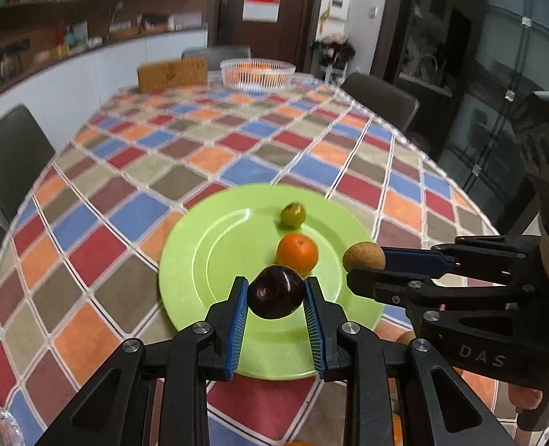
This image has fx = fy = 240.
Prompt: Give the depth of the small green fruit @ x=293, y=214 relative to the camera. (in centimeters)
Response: The depth is 25.6 cm.

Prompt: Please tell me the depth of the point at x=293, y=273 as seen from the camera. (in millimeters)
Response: It's roughly 113 mm from the lens.

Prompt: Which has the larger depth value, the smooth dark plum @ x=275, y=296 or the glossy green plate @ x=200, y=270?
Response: The glossy green plate is deeper.

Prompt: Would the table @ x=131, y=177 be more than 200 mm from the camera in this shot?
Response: Yes.

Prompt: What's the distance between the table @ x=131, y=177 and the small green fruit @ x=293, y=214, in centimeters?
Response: Roughly 25.9 cm in a straight line.

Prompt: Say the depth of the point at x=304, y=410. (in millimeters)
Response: I'd estimate 143 mm.

